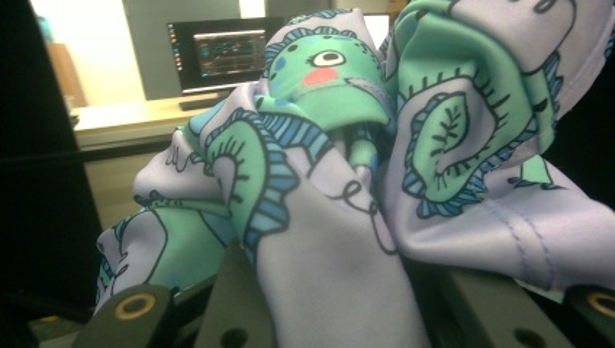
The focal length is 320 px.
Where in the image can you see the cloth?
(376,145)

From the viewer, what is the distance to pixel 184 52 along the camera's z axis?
5.316 feet

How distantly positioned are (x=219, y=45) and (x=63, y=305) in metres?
1.331

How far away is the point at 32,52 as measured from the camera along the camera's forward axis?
0.849 m

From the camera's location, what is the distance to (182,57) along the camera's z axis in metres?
1.623

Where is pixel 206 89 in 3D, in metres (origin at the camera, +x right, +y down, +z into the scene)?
(-0.554, -0.467, 1.721)

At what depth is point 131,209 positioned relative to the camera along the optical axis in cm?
145.3

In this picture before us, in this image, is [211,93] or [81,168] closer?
[81,168]

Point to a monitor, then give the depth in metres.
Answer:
[218, 55], 1.681 metres

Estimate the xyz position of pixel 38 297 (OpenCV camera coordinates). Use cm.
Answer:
(-89.2, 41.0, 103.5)

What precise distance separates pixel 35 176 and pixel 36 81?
0.276 meters

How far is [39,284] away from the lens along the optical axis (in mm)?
1042

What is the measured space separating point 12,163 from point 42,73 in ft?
0.895

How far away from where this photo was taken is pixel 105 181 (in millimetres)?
1374

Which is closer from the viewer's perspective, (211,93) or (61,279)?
(61,279)

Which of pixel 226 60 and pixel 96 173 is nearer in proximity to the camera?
pixel 96 173

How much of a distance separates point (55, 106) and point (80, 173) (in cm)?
20.9

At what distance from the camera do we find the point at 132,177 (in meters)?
1.411

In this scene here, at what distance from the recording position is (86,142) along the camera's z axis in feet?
3.944
